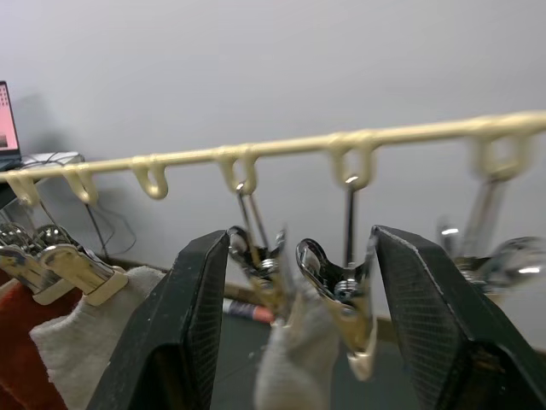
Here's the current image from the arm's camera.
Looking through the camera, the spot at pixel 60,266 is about 14.1 cm away.
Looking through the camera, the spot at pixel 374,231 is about 10.8 cm away.
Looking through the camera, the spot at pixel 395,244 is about 8.9 cm away.
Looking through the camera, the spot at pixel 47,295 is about 16.5 cm away.
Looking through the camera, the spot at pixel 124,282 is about 15.1 cm away.
